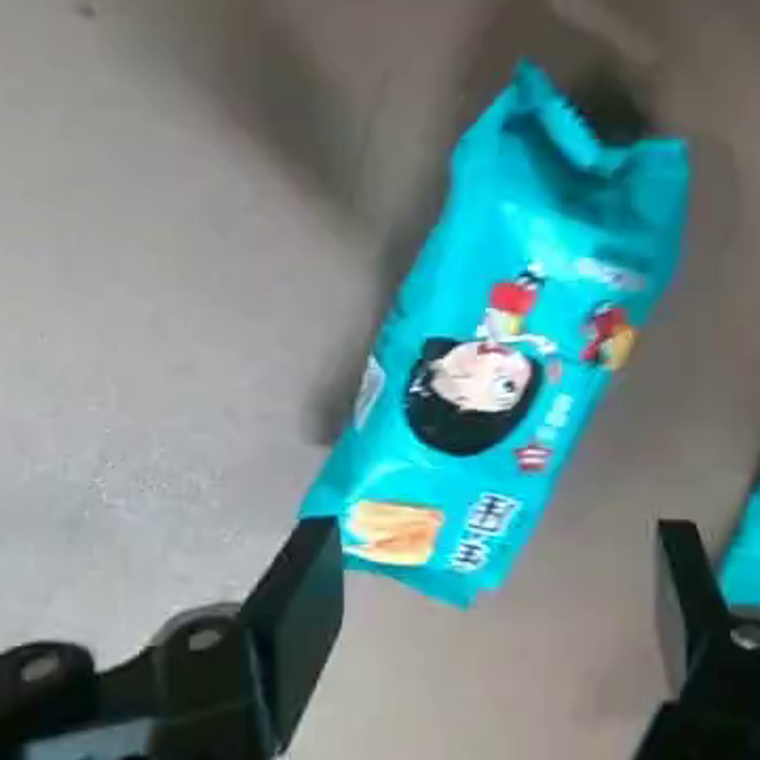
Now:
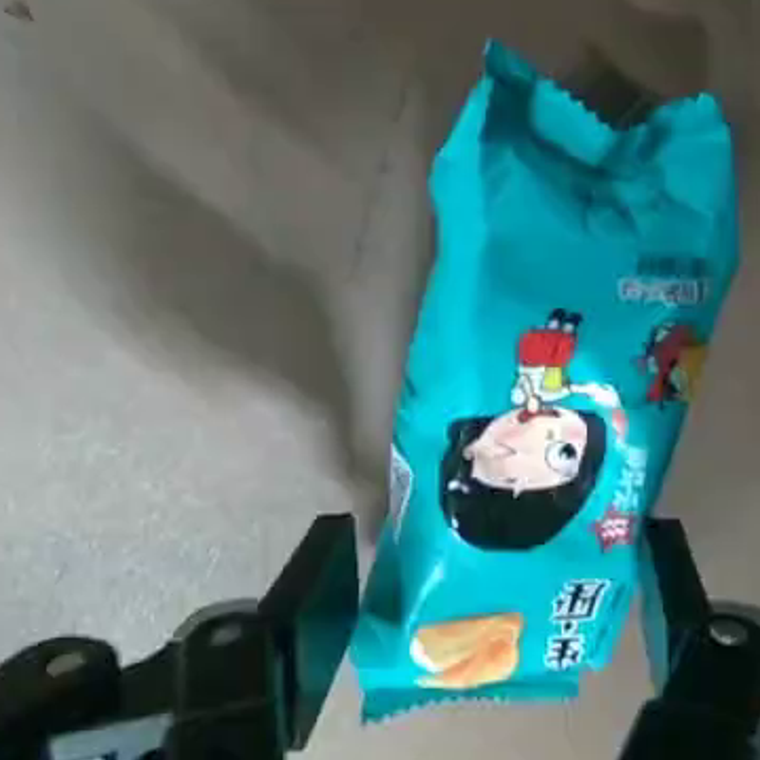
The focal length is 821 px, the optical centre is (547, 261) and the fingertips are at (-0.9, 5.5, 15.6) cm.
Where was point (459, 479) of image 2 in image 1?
[420, 385]
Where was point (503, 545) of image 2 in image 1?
[442, 448]
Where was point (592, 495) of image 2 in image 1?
[520, 425]
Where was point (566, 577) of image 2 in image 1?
[485, 489]
